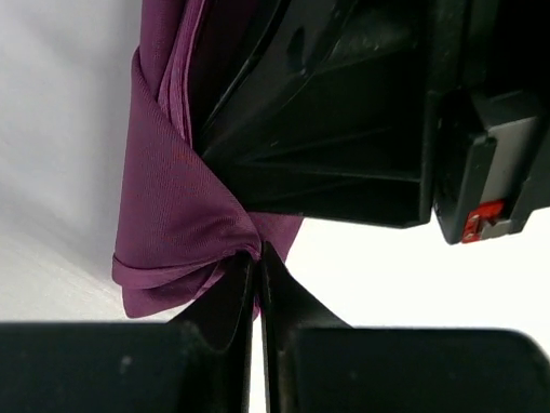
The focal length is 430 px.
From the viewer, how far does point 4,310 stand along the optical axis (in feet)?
0.472

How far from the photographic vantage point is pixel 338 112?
0.101 meters

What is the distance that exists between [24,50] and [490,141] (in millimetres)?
126

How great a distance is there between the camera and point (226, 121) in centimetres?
10.7

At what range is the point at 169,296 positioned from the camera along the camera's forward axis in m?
0.140

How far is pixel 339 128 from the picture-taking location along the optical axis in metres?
0.106

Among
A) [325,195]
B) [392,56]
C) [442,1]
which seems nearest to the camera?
[442,1]

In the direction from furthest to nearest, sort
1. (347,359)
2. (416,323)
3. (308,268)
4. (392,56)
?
1. (416,323)
2. (308,268)
3. (392,56)
4. (347,359)

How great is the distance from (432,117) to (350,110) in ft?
0.073

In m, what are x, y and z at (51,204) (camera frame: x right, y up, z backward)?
(-0.074, 0.001, -0.138)

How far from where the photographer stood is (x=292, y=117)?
0.102 m

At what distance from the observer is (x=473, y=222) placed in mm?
103

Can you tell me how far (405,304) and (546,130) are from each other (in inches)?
5.58

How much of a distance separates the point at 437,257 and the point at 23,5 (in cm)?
18.7

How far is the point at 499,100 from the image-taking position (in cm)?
7.5

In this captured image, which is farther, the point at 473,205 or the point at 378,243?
the point at 378,243

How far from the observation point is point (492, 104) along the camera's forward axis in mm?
75

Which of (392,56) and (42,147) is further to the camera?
(42,147)

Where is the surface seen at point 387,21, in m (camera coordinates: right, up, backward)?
(0.019, 0.031, -0.070)

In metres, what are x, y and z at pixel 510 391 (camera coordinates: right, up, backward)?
(0.017, -0.014, -0.032)

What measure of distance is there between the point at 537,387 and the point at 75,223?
0.462ft

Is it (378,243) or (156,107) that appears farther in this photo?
(378,243)

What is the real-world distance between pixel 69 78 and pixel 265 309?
0.095 m
